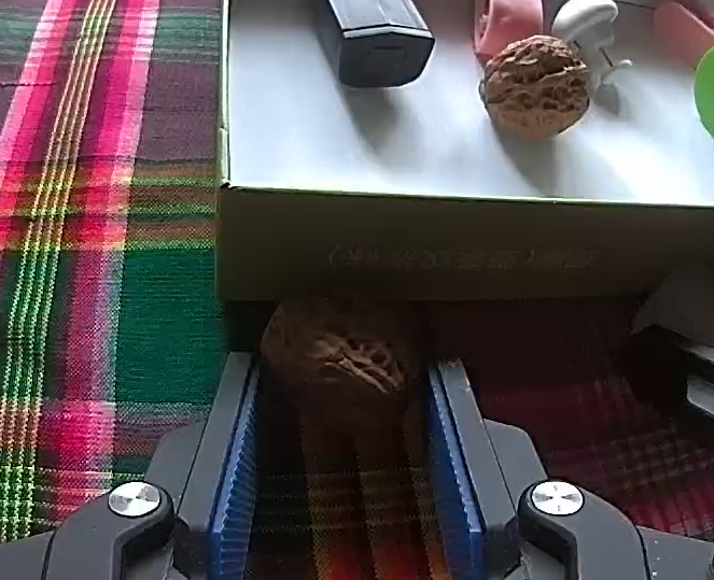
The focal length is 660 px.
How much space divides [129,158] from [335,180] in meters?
0.05

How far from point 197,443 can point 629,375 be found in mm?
99

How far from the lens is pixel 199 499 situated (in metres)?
0.08

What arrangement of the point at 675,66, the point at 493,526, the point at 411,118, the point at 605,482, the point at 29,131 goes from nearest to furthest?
the point at 493,526 → the point at 605,482 → the point at 29,131 → the point at 411,118 → the point at 675,66

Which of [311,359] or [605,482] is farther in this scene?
[605,482]

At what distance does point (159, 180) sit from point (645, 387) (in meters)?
0.12

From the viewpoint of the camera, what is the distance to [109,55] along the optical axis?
0.17 meters

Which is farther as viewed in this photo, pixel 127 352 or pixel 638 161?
pixel 638 161

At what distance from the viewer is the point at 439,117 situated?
181 millimetres

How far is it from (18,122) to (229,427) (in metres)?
0.11

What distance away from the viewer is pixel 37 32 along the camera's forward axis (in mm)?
175

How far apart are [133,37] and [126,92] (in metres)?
0.03

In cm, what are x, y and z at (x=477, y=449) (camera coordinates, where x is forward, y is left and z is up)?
(9.4, -1.8, -2.4)

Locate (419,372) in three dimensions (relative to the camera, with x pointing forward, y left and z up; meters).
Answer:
(0.119, -0.011, -0.015)

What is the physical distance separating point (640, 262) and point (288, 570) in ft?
0.33

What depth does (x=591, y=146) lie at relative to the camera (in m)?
0.19

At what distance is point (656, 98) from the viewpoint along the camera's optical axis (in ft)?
0.69

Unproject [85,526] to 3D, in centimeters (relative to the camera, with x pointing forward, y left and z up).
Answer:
(7.6, 3.4, -3.1)

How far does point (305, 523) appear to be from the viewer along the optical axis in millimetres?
118

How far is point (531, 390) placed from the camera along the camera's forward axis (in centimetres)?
14.2

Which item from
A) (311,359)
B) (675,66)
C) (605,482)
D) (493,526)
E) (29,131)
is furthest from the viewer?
(675,66)

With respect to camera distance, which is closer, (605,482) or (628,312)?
(605,482)

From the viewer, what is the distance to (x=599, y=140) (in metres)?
0.19
